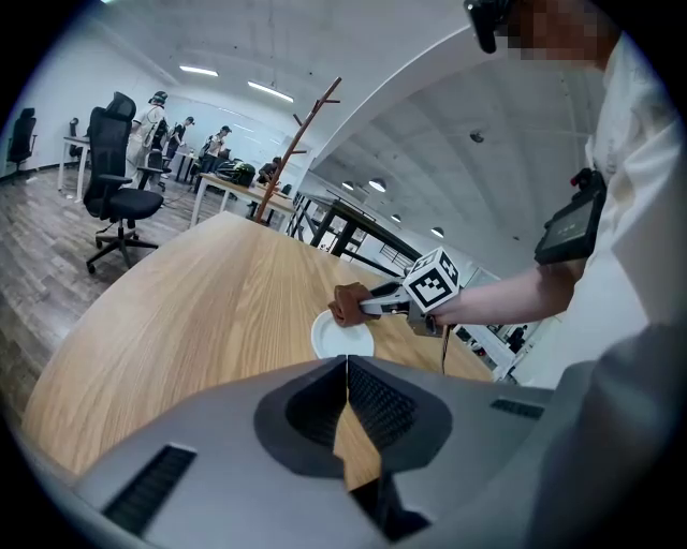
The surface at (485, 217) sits 3.86 metres from the camera.
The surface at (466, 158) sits 2.58 metres from the camera.
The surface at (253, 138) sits 3.63 metres from the camera.
